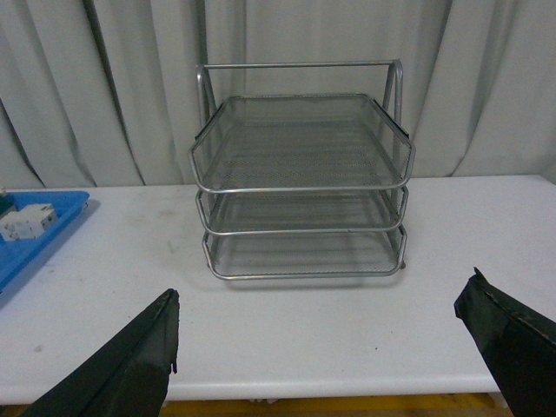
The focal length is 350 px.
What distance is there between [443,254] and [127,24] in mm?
629

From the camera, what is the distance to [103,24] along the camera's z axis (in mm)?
560

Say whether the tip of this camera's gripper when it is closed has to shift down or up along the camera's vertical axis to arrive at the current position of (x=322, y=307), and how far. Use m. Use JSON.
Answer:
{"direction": "down", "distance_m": 0.100}

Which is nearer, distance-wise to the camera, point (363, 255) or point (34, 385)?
point (34, 385)

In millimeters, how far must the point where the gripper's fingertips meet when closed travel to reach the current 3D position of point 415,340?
357

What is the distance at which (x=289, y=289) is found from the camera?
47.6 cm

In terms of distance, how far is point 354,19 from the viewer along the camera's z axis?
561mm

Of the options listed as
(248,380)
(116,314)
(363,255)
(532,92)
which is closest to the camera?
(248,380)

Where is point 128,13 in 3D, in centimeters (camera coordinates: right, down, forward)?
(-24.4, -32.3, 55.5)

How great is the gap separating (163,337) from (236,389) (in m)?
0.303

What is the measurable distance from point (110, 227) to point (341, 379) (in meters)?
0.473

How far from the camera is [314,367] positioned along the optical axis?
1.217 ft

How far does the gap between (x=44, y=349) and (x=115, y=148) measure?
413 mm

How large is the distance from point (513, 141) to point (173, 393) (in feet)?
2.409

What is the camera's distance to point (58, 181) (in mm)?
743

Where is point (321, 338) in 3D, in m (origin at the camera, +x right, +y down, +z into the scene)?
(0.050, 0.147, 0.404)

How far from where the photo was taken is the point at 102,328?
42.6 cm

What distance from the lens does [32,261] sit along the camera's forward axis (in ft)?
1.774

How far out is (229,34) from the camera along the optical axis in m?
0.573

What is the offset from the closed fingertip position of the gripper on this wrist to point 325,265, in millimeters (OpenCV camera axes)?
(62, 56, 416)

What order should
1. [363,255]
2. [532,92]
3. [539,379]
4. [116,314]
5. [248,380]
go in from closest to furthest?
[539,379]
[248,380]
[116,314]
[363,255]
[532,92]

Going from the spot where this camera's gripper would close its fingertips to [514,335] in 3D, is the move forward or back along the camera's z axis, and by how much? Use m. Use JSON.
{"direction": "back", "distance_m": 0.021}

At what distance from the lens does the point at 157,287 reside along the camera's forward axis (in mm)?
485

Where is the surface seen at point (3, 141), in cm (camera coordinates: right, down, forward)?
(-55.3, -14.4, 69.0)

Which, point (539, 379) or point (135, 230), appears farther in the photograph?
point (135, 230)

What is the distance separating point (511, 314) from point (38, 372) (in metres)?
0.461
